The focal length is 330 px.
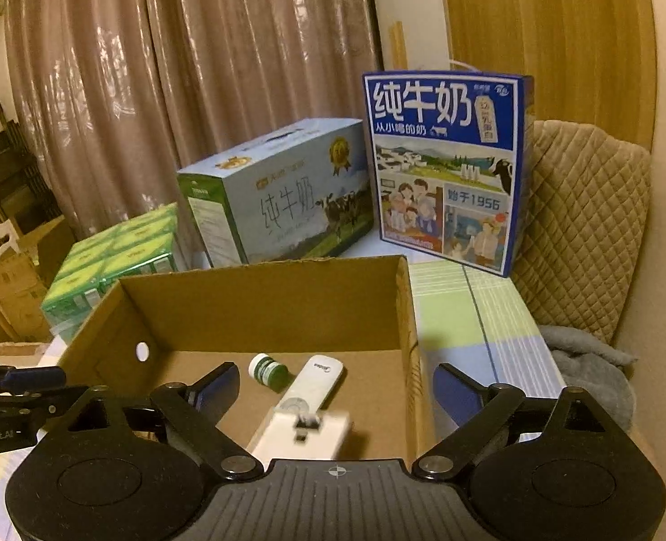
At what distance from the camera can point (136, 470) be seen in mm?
47

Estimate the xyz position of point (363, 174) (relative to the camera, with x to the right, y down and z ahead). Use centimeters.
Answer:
(5.1, -15.9, 54.2)

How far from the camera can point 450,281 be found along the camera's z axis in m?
0.457

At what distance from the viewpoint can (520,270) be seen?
531 millimetres

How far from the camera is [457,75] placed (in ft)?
1.099

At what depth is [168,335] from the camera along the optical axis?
399 millimetres

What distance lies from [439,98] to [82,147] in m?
1.667

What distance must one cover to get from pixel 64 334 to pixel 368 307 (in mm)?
503

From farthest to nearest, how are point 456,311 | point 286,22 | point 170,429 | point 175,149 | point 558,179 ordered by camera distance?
point 175,149 → point 286,22 → point 558,179 → point 456,311 → point 170,429

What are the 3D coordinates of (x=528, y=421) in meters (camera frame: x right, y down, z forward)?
(0.054, 0.041, 0.074)

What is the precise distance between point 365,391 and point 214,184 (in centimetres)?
28.4

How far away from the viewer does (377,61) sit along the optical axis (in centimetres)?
108.2

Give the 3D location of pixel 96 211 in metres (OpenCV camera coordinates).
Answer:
(-1.244, -0.324, 1.444)

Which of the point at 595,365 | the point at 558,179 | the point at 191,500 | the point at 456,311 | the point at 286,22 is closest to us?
the point at 191,500

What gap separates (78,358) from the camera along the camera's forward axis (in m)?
0.269

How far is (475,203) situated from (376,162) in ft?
0.532

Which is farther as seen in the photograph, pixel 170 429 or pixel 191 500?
pixel 170 429

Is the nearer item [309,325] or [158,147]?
[309,325]

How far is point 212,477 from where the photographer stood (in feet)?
0.178

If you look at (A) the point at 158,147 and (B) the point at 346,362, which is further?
(A) the point at 158,147

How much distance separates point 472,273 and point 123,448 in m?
0.482

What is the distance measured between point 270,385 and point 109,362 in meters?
0.192

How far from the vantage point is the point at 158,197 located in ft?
4.733
